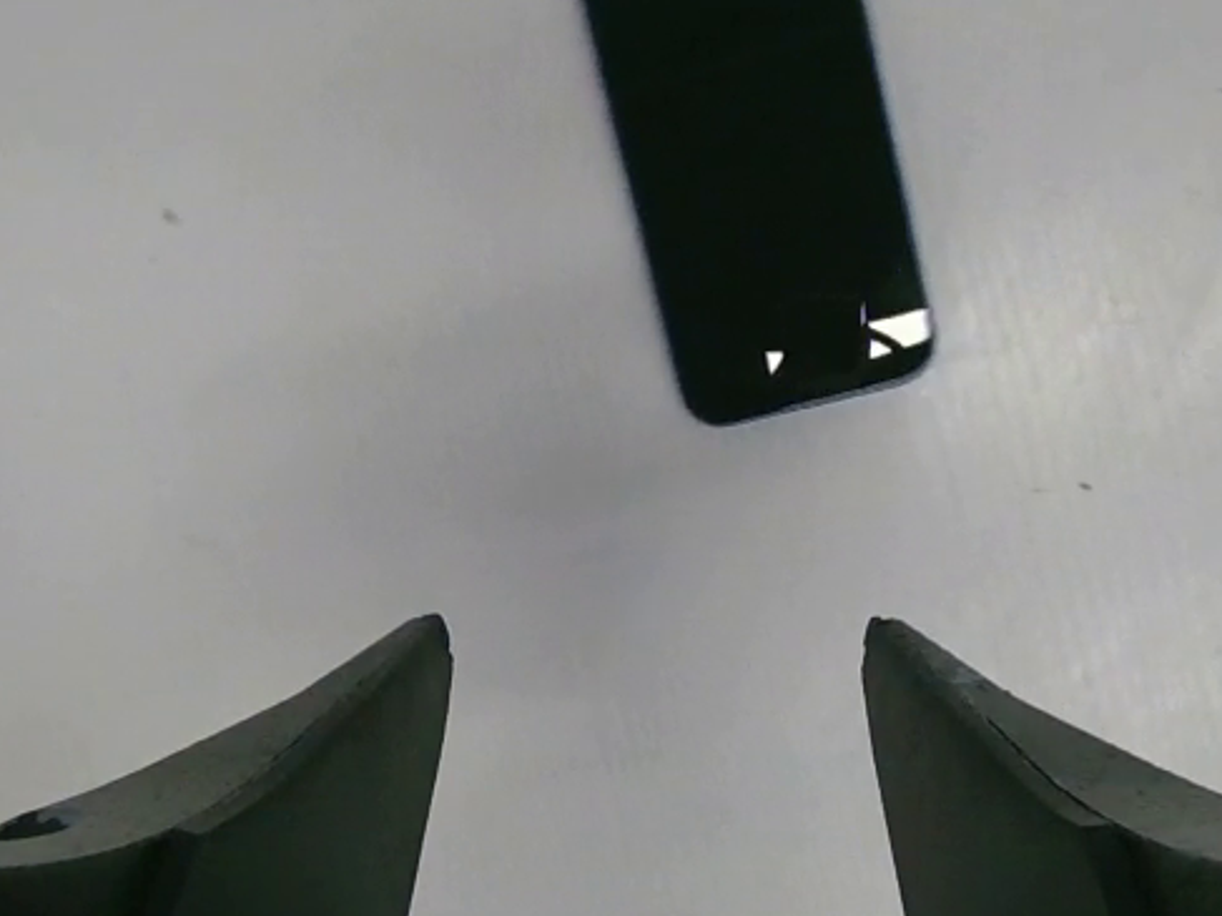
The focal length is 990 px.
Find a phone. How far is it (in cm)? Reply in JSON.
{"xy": [723, 8], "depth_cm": 25.4}
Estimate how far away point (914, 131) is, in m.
0.254
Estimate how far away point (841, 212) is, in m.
0.258
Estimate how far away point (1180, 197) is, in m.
0.248
